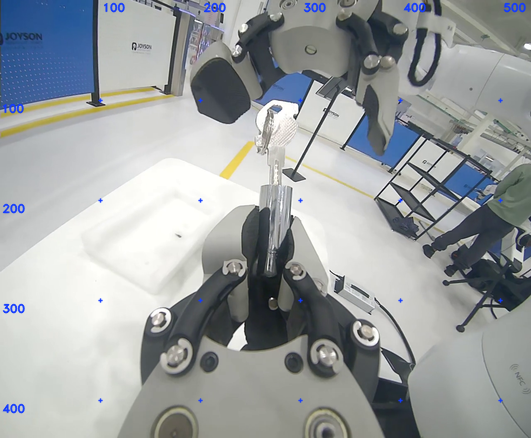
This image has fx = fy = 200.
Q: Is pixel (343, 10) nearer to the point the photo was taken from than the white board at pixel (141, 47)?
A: yes
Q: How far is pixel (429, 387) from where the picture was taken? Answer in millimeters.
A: 324
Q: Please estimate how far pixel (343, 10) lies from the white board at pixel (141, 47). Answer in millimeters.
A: 3432
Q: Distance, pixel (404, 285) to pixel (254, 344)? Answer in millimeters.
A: 2169
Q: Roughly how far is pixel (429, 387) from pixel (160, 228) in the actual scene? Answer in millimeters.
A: 609
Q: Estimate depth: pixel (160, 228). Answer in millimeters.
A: 435
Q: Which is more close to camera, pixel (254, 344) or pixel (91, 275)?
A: pixel (254, 344)
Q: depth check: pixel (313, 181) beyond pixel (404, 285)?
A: yes
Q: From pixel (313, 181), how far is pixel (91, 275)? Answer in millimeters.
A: 2725
